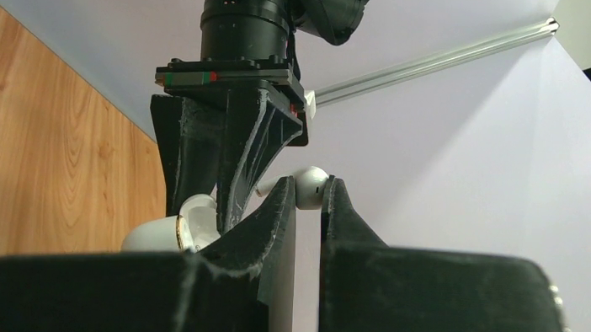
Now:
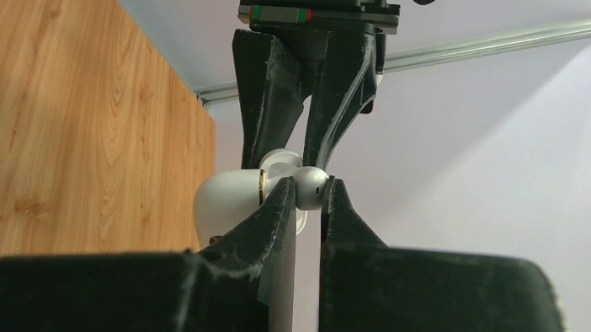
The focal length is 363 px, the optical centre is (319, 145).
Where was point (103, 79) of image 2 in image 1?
[58, 142]
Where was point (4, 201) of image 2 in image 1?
out of view
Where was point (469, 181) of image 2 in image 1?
[435, 193]
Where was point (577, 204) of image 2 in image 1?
[538, 201]
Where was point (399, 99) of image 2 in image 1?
[359, 122]
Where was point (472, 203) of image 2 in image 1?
[441, 214]
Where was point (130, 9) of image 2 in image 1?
[83, 71]
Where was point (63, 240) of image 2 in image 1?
hidden
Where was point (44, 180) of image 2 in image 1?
out of view
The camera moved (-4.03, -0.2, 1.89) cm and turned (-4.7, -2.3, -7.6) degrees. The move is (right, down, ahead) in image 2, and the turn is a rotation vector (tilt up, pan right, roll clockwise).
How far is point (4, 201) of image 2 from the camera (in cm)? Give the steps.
Same point in image 1: out of view, so can't triangulate
Estimated depth ~ 29.6 cm
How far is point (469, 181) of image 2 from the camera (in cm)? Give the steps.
Same point in image 1: (435, 193)
Lens distortion: small
With the camera's turn undone = (435, 193) rotated by (4.7, 2.3, 7.6) degrees = (445, 179)
Shift in x = 445 - 469 = -24 px
Pixels from centre = 445 - 319 = 126 px
Depth = (focal length * move right - pixels from centre * move ahead) / shift = (363 * (-4.03) - 126 * 1.89) / (-24) = (-1462.89 - 238.14) / (-24) = -1701.03 / (-24) = 70.9 cm
